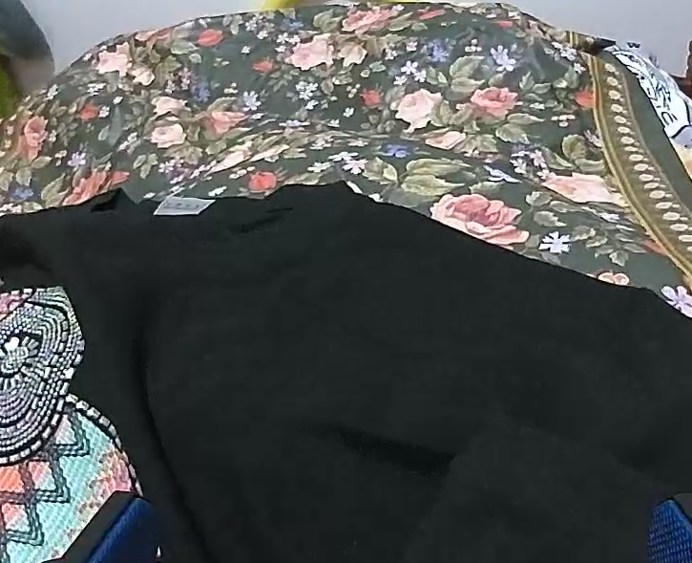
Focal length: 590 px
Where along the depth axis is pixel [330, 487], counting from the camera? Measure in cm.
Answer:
approximately 15.9 cm
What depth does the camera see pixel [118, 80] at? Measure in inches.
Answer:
approximately 24.7 in
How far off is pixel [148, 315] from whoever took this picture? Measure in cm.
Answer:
approximately 21.1 cm
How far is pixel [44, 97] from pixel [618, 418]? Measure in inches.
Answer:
approximately 27.7 in
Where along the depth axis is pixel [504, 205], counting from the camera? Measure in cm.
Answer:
approximately 27.4 cm
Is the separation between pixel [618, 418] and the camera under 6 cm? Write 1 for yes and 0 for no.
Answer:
0
